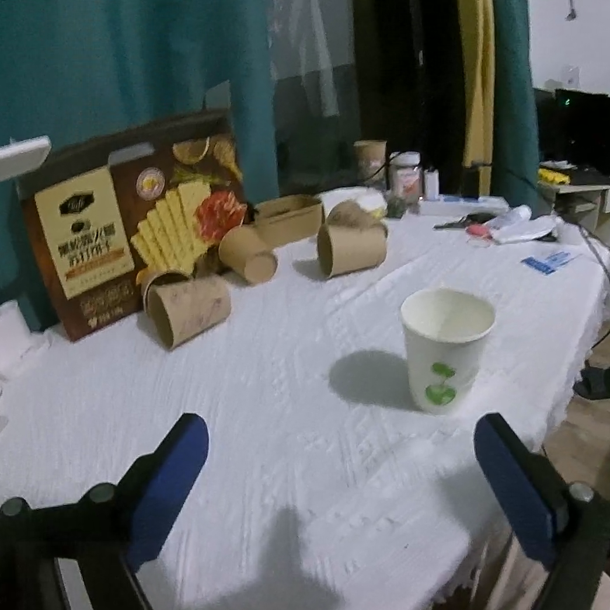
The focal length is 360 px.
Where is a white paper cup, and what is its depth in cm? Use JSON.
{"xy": [446, 323], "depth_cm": 28.9}
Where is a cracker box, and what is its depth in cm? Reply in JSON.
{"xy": [147, 197], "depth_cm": 42.2}
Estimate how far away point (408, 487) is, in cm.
22.7
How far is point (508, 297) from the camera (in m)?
0.425
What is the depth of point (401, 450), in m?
0.255
